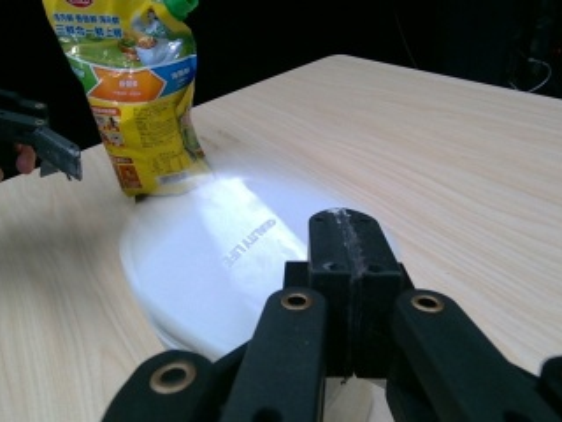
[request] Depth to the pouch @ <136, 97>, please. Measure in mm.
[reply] 338mm
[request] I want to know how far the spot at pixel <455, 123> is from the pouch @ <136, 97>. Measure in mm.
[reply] 335mm
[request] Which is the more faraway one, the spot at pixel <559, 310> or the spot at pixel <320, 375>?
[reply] The spot at pixel <559, 310>
